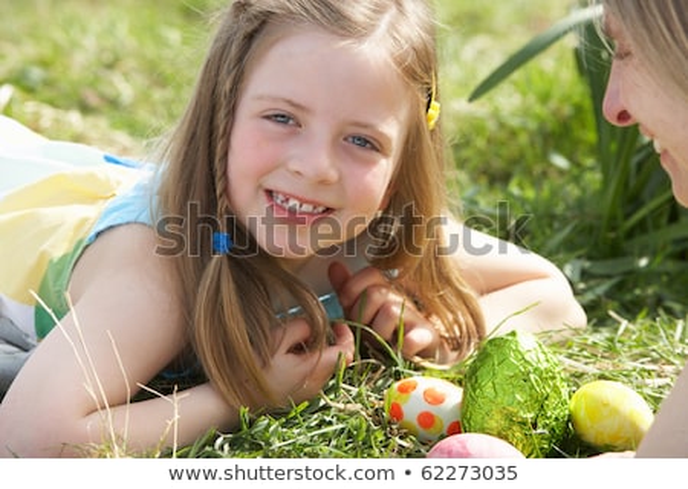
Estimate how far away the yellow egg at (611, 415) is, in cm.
226.4
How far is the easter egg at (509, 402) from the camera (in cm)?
222.9
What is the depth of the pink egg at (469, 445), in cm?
205.1
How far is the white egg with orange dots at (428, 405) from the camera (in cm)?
233.8
